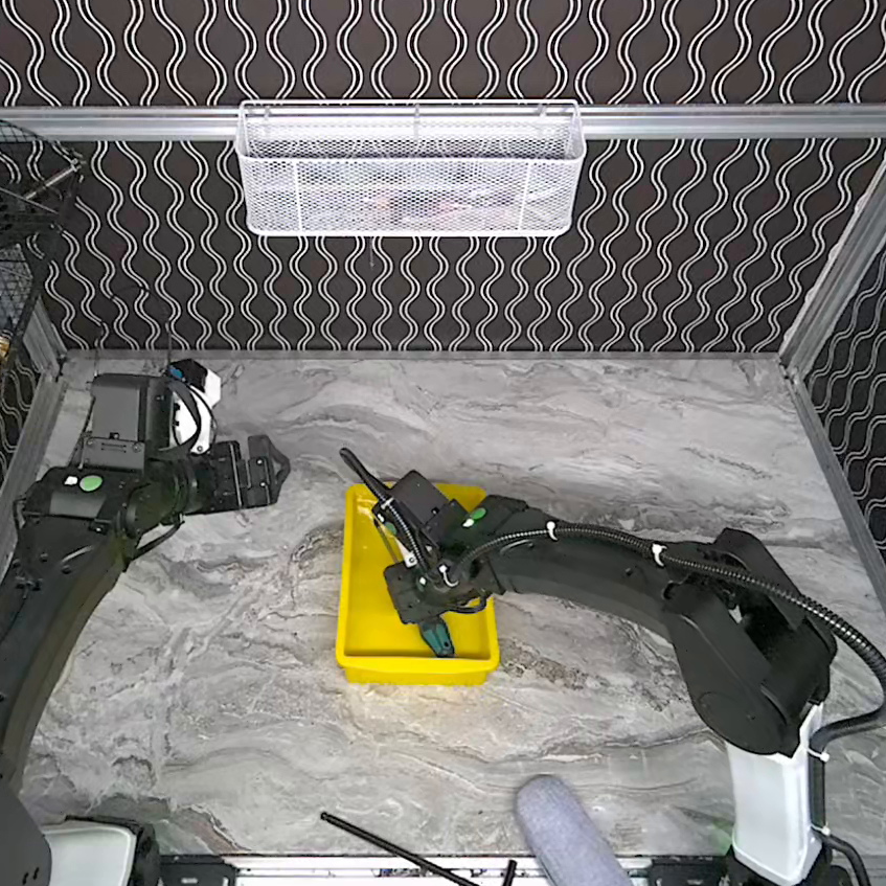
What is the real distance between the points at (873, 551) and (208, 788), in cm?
91.8
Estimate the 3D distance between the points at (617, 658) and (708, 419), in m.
0.424
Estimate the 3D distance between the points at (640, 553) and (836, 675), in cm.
52.1
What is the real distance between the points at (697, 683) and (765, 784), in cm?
12.7
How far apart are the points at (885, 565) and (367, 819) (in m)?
0.769
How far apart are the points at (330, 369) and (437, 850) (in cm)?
69.0
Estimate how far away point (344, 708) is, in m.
0.885
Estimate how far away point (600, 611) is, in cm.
59.6
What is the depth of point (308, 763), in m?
0.851
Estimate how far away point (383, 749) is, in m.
0.859
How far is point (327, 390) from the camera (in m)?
1.196
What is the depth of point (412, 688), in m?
0.897
